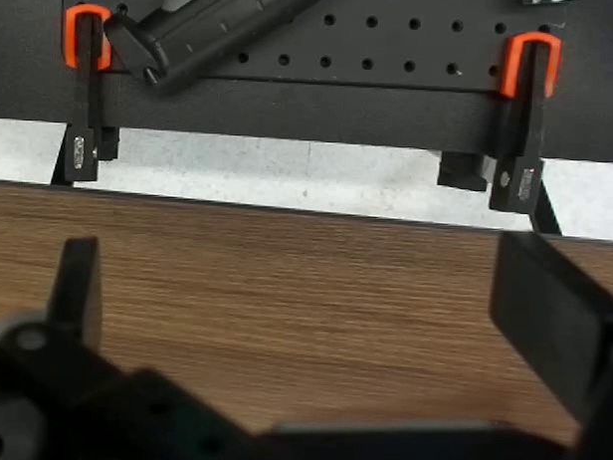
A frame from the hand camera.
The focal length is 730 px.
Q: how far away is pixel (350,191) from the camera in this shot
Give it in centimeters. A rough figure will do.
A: 123 centimeters from the camera.
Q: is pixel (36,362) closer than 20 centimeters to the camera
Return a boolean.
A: true
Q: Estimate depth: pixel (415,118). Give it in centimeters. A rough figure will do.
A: 54 centimeters from the camera.
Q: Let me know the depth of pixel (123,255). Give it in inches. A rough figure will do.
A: About 21 inches from the camera.
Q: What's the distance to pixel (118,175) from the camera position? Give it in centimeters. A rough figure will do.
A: Pixel (118,175) sits about 117 centimeters away.
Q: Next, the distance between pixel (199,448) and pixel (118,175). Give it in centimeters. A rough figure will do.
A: I'd say 113 centimeters.
